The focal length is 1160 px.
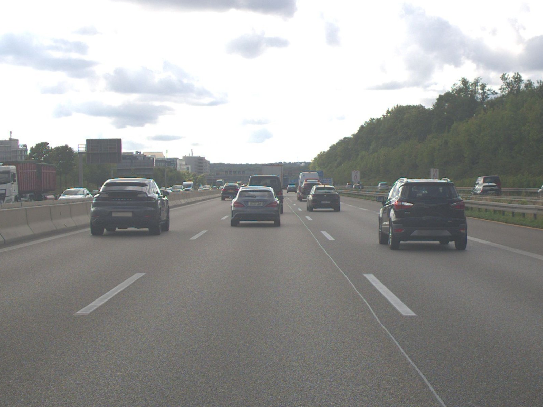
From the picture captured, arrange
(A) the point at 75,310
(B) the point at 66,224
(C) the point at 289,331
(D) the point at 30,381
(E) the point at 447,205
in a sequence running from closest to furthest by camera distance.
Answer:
(D) the point at 30,381, (C) the point at 289,331, (A) the point at 75,310, (E) the point at 447,205, (B) the point at 66,224

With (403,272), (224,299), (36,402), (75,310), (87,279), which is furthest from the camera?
(403,272)

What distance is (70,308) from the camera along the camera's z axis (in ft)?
46.2

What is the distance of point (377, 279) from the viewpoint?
1808 cm

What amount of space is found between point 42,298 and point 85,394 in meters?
7.02

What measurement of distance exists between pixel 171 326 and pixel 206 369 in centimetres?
273

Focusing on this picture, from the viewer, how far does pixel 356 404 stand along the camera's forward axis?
8.05 meters

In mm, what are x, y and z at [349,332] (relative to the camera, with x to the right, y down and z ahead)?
(794, 1305, 11871)

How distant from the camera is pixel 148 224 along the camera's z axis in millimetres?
31547

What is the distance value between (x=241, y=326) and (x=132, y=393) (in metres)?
3.97

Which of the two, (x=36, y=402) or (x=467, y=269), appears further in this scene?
(x=467, y=269)

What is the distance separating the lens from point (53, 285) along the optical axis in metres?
17.2

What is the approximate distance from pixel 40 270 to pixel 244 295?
5371 mm

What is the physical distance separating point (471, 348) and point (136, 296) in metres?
5.93

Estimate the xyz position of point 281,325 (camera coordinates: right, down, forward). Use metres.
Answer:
(0.11, 1.30, 12.44)

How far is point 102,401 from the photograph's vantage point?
26.7ft

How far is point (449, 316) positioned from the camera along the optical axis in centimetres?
1328

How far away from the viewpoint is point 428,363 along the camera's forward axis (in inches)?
388

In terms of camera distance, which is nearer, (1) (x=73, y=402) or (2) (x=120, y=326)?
(1) (x=73, y=402)

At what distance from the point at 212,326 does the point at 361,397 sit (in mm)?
4349

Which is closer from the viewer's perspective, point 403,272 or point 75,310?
point 75,310

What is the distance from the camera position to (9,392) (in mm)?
8345

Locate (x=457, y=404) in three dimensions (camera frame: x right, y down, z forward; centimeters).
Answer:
(131, 140, 813)
